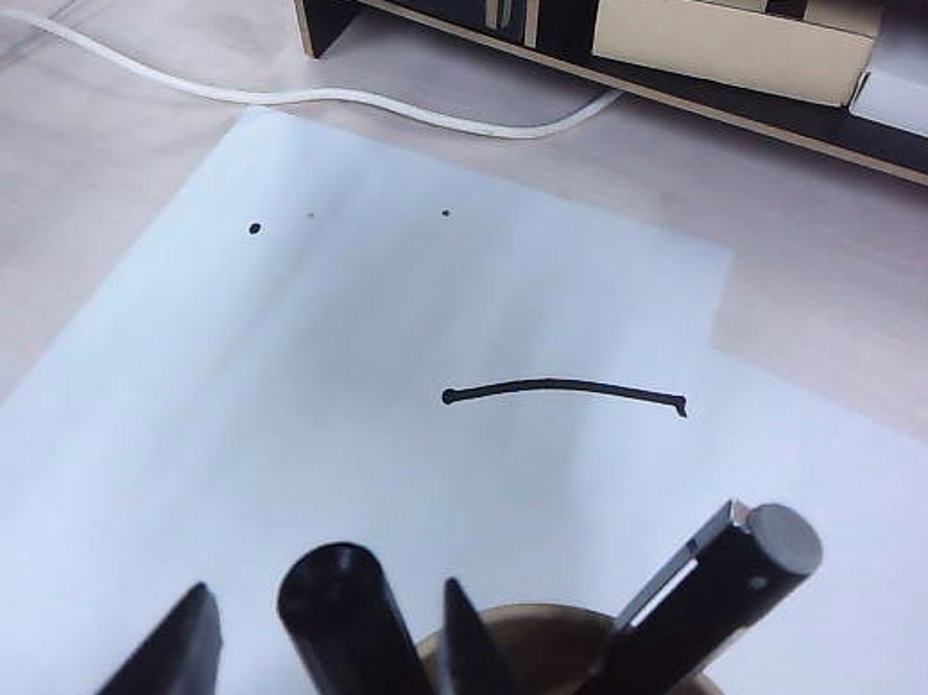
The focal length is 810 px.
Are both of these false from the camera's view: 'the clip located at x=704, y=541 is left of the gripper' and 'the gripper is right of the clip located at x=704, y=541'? yes
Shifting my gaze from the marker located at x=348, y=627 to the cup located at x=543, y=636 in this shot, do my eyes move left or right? right
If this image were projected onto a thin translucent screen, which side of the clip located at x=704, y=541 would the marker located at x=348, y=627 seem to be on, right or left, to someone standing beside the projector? left
